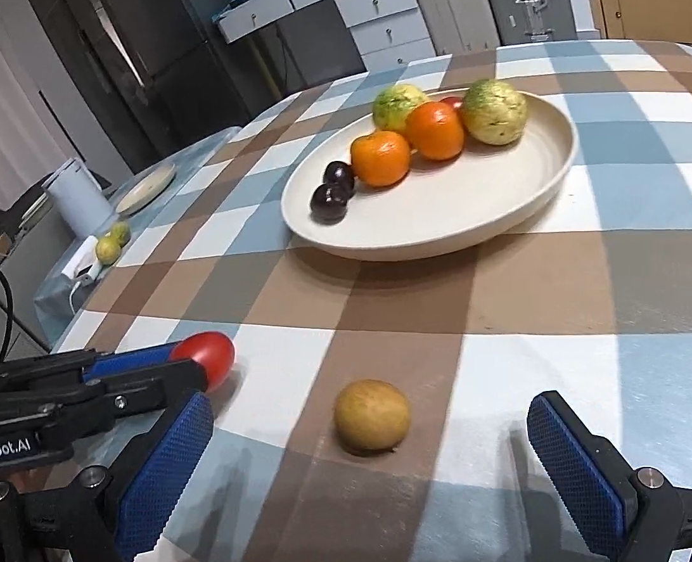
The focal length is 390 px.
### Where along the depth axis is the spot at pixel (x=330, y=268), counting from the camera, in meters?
0.24 meters.

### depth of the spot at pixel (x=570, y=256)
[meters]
0.17 meters.

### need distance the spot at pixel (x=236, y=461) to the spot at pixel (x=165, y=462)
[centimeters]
9 centimeters.

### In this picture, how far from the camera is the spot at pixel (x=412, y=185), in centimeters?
26 centimeters.

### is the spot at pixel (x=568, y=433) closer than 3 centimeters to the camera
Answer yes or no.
No.

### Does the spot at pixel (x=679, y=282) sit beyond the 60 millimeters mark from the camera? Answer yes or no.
Yes.

